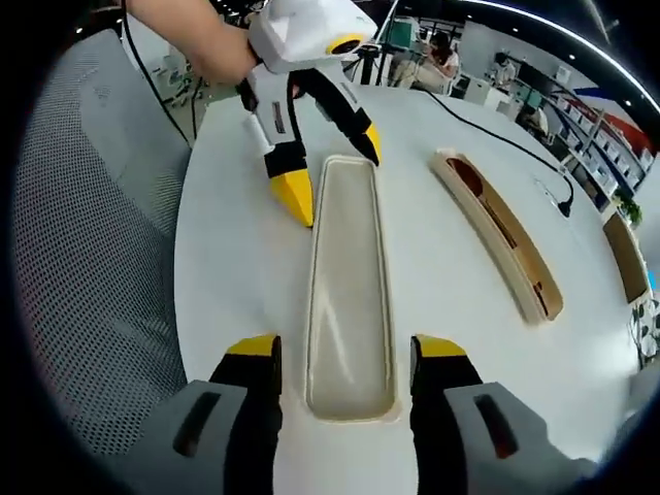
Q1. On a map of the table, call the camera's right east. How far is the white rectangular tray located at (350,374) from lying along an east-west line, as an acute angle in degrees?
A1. 87

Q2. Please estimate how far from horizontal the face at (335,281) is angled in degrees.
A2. 0

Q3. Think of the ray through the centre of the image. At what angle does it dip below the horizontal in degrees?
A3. 56

